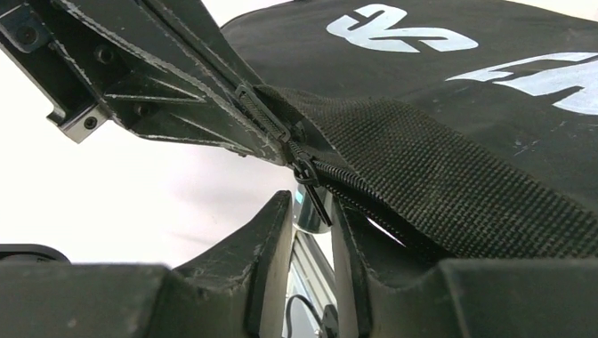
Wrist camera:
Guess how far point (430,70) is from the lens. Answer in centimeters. Around 19 centimeters
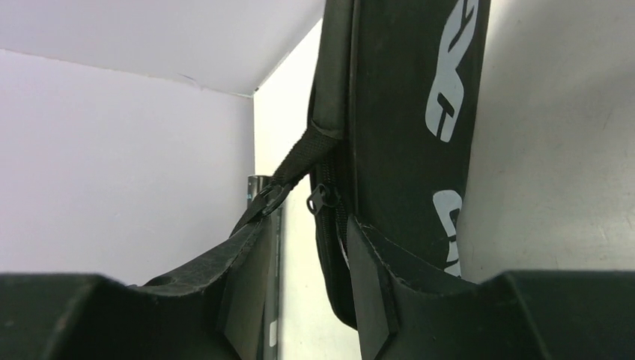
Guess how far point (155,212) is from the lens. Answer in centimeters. Around 67 centimeters
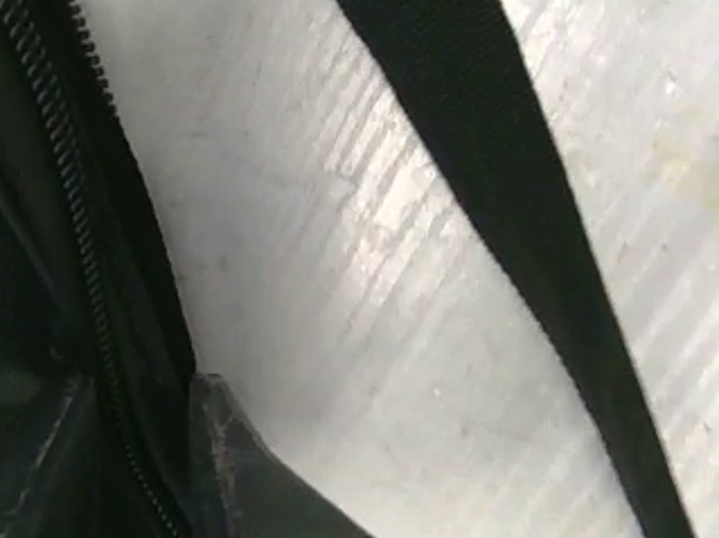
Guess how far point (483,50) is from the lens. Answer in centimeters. Around 13 centimeters
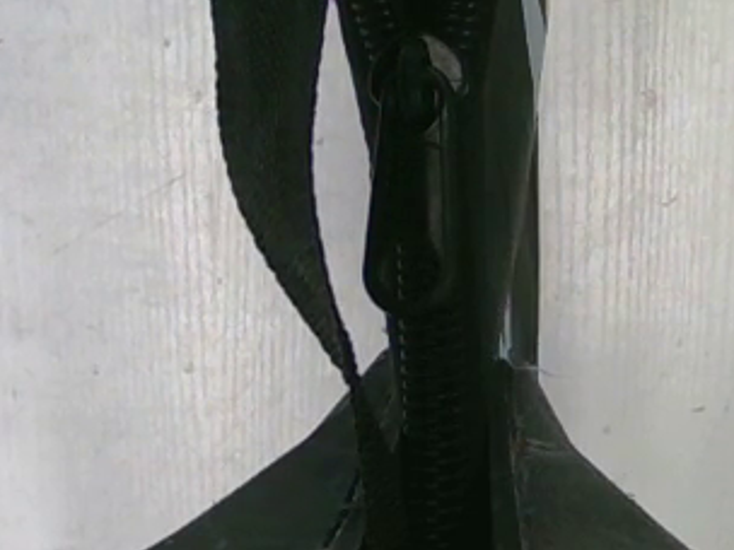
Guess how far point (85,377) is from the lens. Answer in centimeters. Around 35 centimeters
